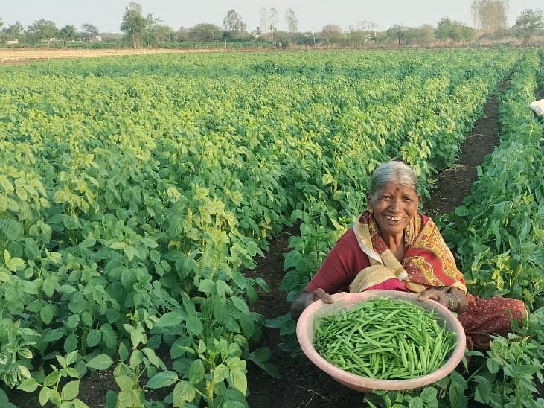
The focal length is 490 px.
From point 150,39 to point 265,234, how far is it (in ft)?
239

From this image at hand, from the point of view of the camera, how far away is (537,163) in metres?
5.98

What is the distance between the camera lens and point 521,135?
21.4 feet

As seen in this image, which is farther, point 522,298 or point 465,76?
point 465,76

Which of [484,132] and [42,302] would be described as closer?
[42,302]

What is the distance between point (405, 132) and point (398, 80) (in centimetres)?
1030

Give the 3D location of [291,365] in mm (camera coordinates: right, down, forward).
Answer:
(131, 1043, 3221)

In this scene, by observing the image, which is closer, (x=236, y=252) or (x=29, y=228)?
(x=236, y=252)

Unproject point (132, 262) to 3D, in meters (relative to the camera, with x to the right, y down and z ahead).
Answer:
(-0.93, 0.39, 3.44)

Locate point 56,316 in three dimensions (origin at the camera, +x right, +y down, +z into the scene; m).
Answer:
(-1.55, 0.81, 3.80)

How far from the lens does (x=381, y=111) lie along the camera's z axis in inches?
333

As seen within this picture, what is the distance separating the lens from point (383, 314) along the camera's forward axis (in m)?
2.48

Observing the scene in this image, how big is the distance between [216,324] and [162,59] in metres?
35.1

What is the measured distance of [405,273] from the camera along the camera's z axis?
9.13ft

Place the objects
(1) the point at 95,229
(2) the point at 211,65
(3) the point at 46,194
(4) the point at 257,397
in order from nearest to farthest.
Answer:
(4) the point at 257,397 < (1) the point at 95,229 < (3) the point at 46,194 < (2) the point at 211,65

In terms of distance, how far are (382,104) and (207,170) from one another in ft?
21.2

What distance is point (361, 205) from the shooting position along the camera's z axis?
194 inches

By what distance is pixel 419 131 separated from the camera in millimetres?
7168

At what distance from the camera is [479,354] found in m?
2.39

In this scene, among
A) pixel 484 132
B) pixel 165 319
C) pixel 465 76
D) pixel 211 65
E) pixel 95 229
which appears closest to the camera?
pixel 165 319

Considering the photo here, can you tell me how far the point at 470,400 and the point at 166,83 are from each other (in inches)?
651

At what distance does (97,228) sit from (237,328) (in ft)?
5.12

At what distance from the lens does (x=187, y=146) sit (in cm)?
627
